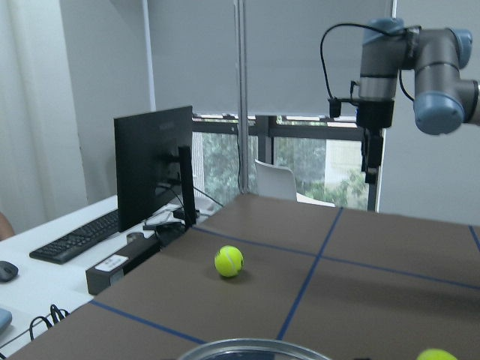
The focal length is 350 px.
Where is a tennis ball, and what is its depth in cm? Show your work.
Pixel: (229, 258)
Opposite edges: (229, 245), (229, 277)
Apparent span = 277 - 245 = 32 px
True span ≈ 6.9 cm
Distance = focal length · true span / apparent span = 350 · 6.9 / 32 = 75.5 cm
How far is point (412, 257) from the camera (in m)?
0.86
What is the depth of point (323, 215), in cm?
110.3
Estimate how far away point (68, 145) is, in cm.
193.6
